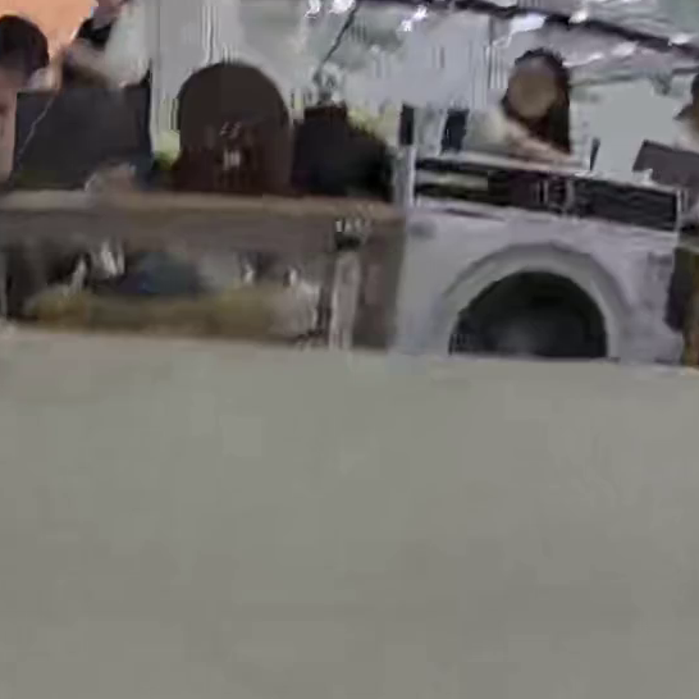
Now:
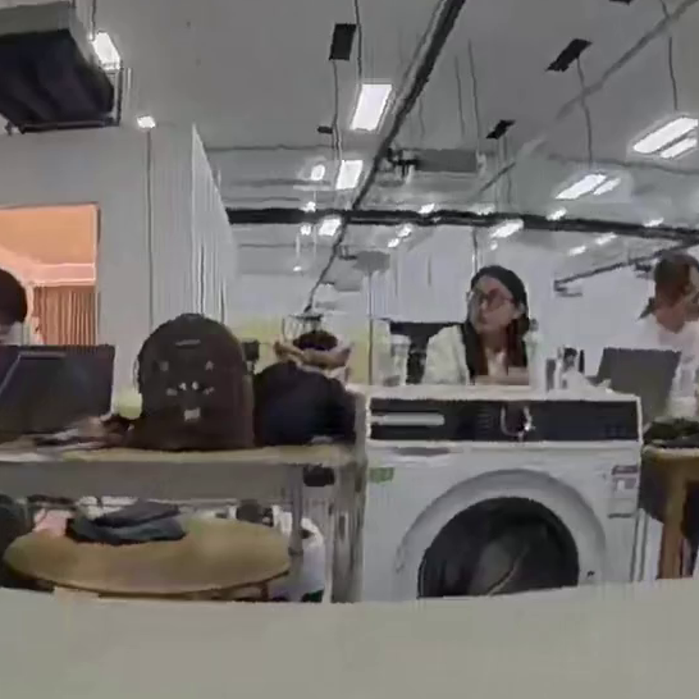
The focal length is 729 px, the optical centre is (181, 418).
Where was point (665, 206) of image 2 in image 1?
[692, 26]
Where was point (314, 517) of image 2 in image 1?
[338, 283]
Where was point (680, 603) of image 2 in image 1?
out of view
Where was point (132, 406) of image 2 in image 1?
[171, 147]
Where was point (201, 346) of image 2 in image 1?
[242, 90]
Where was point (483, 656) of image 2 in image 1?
[538, 410]
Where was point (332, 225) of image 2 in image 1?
[344, 2]
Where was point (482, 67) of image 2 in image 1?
out of view
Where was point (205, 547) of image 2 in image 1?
[227, 301]
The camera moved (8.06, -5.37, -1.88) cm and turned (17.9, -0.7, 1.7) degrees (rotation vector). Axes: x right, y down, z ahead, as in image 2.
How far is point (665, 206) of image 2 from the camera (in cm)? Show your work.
Same point in image 1: (692, 26)
Lens distortion: too large to triangulate
Depth by eye ≈ 707.0 cm
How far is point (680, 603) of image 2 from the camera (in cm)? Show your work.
Same point in image 1: out of view, so can't triangulate
Depth by eye ≈ 85.0 cm
